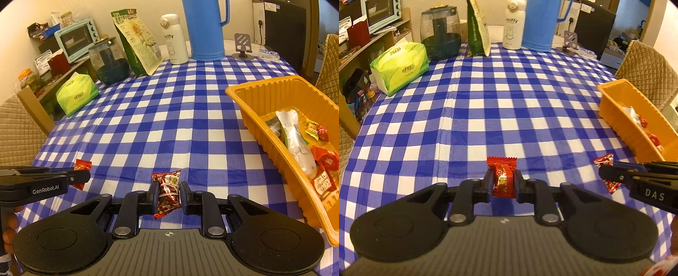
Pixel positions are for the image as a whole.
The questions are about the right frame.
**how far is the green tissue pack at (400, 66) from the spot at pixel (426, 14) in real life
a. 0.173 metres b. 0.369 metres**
a.

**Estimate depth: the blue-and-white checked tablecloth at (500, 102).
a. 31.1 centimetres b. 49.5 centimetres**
a.

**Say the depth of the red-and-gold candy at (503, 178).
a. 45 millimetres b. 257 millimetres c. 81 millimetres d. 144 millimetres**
d.

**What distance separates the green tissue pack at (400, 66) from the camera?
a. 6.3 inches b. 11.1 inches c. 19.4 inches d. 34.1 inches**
b.

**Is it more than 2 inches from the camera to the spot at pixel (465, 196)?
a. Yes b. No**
a.

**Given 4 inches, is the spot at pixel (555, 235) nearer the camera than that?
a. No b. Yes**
b.

